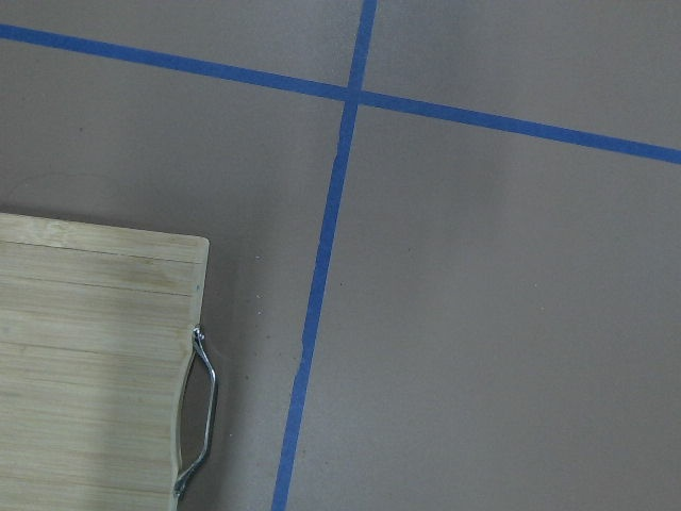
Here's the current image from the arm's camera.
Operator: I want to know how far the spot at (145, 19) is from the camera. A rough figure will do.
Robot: The spot at (145, 19) sits 354 millimeters from the camera.
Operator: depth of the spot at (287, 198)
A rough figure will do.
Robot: Seen from the camera, the spot at (287, 198) lies at a depth of 356 millimeters.
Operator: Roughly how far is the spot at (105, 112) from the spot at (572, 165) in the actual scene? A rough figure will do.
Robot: The direct distance between the spot at (105, 112) and the spot at (572, 165) works out to 343 millimeters.
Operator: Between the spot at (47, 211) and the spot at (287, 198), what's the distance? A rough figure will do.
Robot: As the crow flies, the spot at (47, 211) to the spot at (287, 198) is 171 millimeters.
